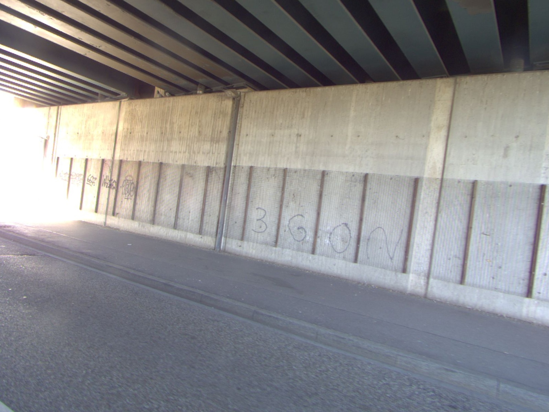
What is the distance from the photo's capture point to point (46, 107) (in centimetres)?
1790

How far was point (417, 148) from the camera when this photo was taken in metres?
7.47

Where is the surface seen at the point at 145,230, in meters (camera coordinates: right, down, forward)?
(-4.39, 0.79, 11.33)

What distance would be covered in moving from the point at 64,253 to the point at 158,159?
4.78m

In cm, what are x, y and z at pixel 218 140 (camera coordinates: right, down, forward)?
(-168, -187, 1007)

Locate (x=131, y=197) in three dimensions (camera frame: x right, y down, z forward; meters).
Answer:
(-5.07, -0.30, 11.79)

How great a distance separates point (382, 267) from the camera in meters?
7.59

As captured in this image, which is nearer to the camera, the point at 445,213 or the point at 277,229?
the point at 445,213

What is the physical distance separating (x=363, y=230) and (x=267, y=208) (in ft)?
8.54

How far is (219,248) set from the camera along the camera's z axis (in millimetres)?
9649

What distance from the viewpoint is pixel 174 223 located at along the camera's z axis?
1067 centimetres

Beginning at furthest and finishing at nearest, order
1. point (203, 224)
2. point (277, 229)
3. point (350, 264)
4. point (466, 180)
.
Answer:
point (203, 224) → point (277, 229) → point (350, 264) → point (466, 180)

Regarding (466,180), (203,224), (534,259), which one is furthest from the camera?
(203,224)

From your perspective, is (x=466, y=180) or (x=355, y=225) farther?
(x=355, y=225)

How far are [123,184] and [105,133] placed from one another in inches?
90.9

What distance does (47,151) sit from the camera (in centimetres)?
1474

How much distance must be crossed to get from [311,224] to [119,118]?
28.2 ft

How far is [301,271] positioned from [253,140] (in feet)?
12.3

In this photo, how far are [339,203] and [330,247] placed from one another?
1.03 meters

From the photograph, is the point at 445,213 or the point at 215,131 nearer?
the point at 445,213

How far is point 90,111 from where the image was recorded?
13405mm

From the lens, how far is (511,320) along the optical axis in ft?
20.4

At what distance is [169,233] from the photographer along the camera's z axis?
10771 mm
